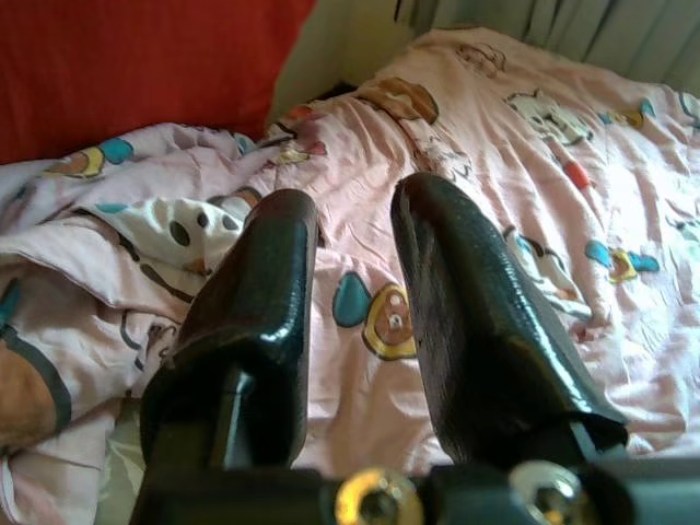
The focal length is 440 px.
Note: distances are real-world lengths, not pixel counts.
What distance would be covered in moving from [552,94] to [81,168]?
0.955 meters

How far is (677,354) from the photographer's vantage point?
0.506 m

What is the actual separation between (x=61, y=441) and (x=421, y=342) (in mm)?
350

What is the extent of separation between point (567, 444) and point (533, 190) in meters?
0.701

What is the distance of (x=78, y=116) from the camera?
464 mm

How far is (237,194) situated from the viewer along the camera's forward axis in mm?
575

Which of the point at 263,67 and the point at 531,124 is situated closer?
the point at 263,67

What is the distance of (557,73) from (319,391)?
1.034m

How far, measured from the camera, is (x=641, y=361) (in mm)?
490

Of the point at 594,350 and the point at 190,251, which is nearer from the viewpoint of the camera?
the point at 190,251

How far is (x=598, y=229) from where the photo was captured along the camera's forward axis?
649mm

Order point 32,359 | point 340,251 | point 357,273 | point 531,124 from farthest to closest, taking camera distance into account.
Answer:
point 531,124 > point 340,251 > point 357,273 > point 32,359

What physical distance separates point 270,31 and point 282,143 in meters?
0.188

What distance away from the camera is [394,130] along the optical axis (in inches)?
29.30

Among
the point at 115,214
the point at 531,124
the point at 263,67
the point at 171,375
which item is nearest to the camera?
the point at 171,375

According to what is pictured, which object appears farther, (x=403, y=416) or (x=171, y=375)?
(x=403, y=416)

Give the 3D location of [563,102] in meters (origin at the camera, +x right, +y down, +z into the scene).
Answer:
(0.491, -0.350, 0.967)

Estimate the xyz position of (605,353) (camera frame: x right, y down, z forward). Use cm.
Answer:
(28.8, 10.6, 47.7)

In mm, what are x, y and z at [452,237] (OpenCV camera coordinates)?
(18, -4, 74)

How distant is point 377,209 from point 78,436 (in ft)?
1.356

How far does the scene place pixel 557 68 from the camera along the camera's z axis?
1074 mm

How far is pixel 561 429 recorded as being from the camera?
67mm

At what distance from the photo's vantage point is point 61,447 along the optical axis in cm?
32.7
